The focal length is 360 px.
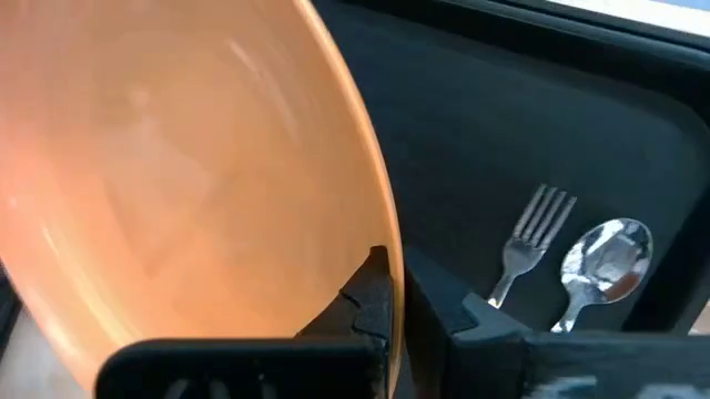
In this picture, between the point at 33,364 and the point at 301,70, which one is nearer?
the point at 301,70

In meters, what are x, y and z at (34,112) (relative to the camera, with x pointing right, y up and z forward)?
(-0.154, 0.042, 0.168)

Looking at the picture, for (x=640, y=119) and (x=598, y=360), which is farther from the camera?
(x=640, y=119)

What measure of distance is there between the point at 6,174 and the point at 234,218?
0.368 feet

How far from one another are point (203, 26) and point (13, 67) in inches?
3.88

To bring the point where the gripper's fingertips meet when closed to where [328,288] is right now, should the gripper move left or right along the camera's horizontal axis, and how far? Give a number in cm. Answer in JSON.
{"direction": "left", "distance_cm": 2.3}

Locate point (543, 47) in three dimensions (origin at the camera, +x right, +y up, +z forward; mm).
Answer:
(132, 111, 259)

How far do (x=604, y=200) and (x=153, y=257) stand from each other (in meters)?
0.279

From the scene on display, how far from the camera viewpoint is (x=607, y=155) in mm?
241

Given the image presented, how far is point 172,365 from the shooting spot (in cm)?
3.5

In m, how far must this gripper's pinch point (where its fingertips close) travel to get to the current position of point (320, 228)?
0.039

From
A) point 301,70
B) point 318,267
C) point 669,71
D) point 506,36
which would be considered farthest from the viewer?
point 506,36

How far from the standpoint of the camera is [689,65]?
21.8 centimetres

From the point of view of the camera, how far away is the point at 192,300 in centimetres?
18.3

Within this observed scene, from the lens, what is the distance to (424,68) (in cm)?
29.7

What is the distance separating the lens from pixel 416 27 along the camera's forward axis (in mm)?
302

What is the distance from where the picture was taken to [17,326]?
50.5cm

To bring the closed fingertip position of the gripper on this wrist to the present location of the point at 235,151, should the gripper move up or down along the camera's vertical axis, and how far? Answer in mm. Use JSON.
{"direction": "up", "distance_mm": 40}

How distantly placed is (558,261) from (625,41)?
150 millimetres

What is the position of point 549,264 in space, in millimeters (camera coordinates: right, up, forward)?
(132, -44, 250)

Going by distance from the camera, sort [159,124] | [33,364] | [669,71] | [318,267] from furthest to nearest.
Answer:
[33,364], [669,71], [159,124], [318,267]

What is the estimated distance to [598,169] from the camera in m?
0.242

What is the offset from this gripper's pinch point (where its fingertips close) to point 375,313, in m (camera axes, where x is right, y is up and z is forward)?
(-0.008, -0.002, -0.043)

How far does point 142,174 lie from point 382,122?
0.189m

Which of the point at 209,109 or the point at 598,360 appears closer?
the point at 598,360

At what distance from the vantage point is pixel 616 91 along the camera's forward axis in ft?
0.794

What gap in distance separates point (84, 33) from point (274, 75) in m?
0.098
